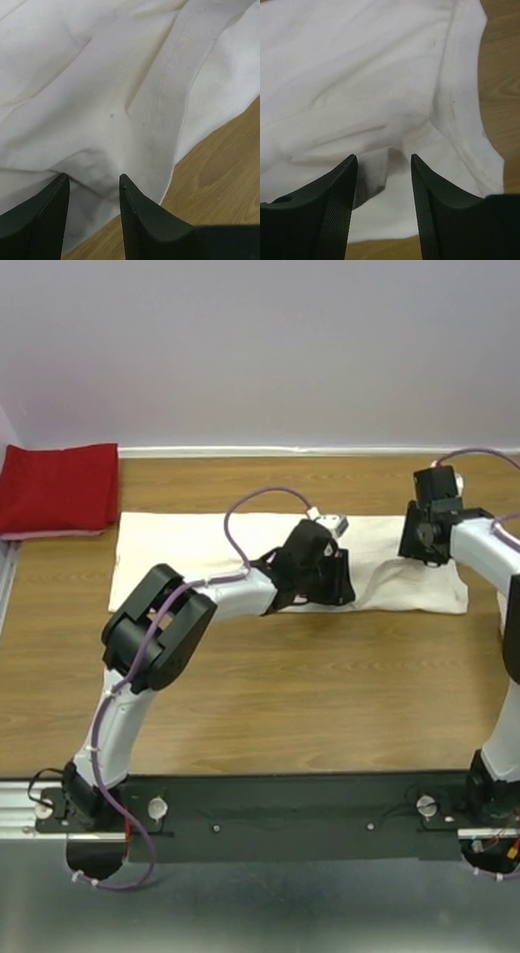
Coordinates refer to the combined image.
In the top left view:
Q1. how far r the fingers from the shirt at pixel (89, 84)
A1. about 5.3 centimetres

